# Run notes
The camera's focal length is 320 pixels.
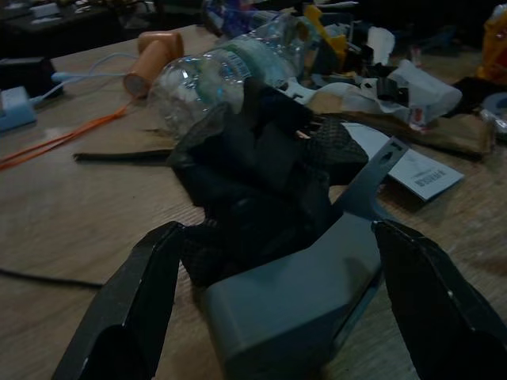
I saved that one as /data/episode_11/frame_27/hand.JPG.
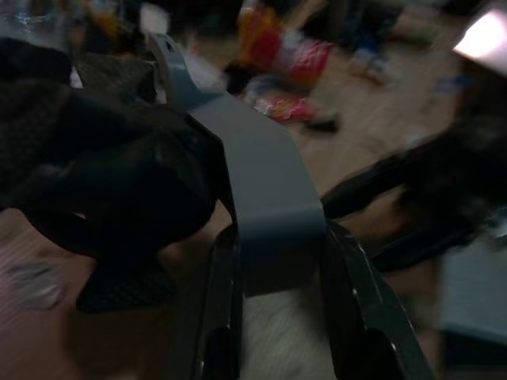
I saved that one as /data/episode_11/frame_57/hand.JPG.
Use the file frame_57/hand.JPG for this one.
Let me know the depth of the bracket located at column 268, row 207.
Approx. 0.094 m.

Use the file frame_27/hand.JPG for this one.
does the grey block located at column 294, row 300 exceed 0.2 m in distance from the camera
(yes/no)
No.

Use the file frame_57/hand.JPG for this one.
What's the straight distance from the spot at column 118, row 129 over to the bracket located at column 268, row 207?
Approx. 0.049 m.

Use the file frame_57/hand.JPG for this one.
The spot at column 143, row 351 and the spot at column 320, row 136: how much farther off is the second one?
Approx. 0.156 m.

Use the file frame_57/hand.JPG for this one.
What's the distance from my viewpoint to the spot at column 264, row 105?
Approx. 0.311 m.

